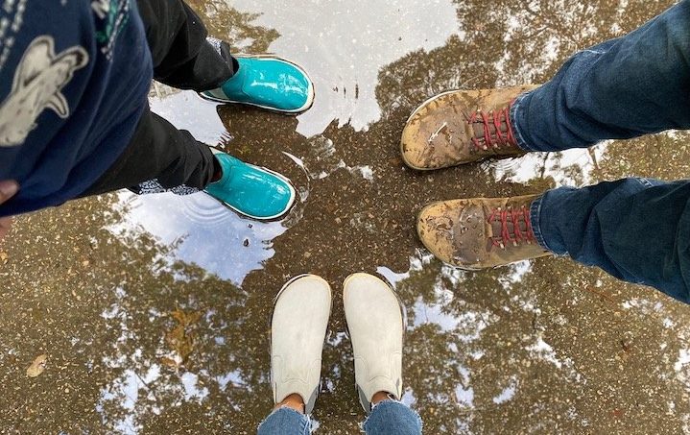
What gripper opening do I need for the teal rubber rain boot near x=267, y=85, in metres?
0.073 metres
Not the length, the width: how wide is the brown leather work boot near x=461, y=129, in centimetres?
10.2 centimetres
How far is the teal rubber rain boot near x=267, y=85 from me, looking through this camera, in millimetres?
857 millimetres
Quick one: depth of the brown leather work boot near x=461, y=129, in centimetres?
87.2 centimetres
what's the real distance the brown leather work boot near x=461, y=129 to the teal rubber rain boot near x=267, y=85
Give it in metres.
0.278 metres
